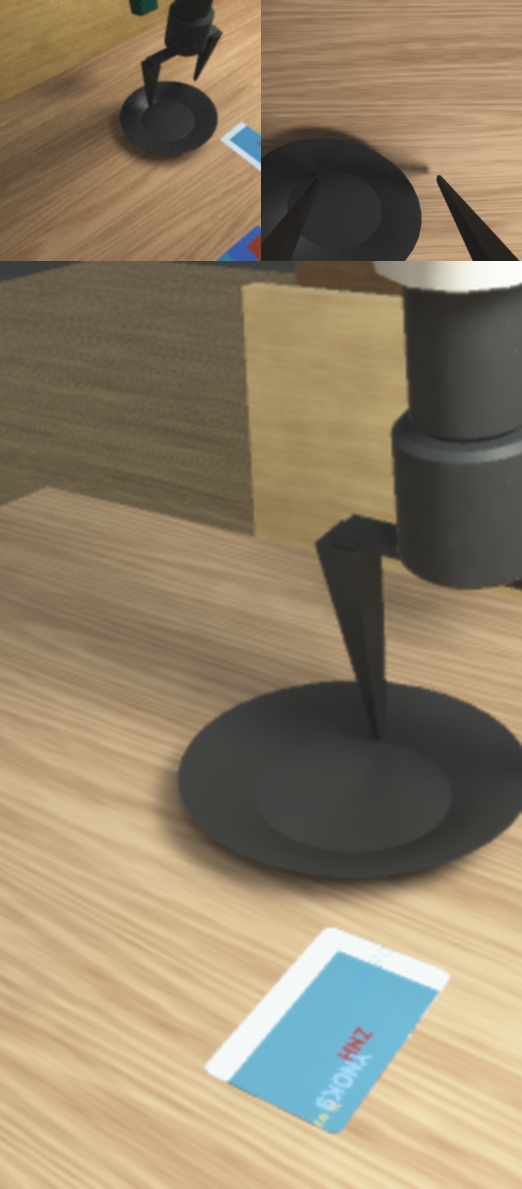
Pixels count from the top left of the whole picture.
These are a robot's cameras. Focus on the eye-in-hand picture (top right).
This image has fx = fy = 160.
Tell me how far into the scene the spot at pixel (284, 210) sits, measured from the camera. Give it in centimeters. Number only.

14.1

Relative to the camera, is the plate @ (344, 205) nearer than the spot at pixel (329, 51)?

no

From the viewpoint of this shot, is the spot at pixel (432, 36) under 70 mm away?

no

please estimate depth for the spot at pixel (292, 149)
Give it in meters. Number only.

0.114

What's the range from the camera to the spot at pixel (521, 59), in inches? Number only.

5.1

